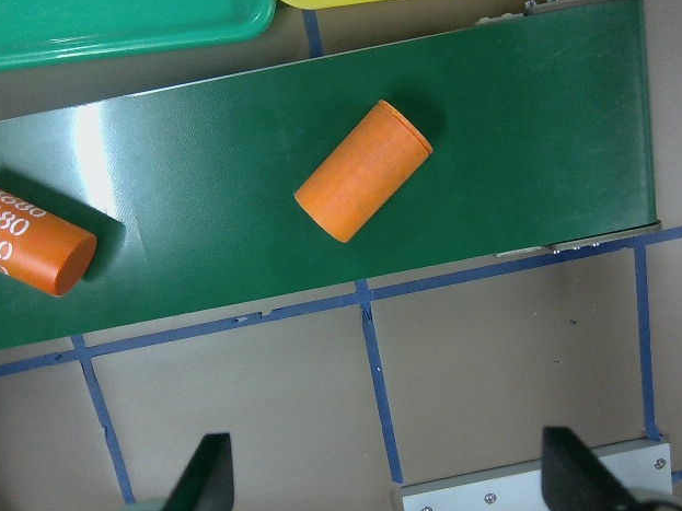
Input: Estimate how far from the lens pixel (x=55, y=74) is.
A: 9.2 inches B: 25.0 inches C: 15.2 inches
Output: C: 15.2 inches
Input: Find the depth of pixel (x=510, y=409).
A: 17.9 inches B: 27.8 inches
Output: A: 17.9 inches
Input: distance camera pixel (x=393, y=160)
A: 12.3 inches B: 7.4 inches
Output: A: 12.3 inches
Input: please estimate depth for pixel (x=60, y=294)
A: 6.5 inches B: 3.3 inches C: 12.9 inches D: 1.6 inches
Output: C: 12.9 inches
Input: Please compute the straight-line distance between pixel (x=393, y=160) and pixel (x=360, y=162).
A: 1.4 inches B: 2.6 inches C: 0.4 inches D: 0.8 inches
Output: D: 0.8 inches
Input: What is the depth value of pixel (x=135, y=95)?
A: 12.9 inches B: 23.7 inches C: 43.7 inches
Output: A: 12.9 inches
